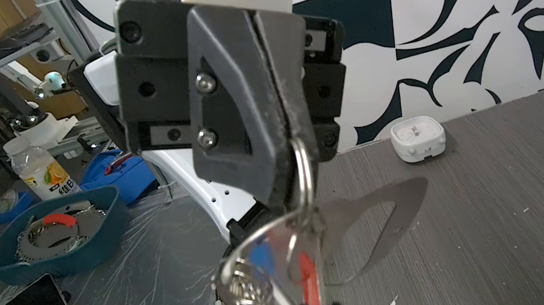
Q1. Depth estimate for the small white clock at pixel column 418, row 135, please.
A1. That's 24.4 inches.

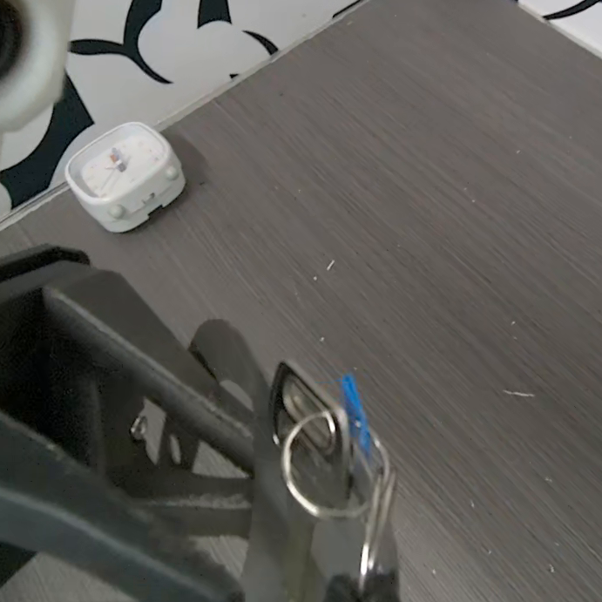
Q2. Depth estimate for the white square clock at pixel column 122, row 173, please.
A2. That's 21.0 inches.

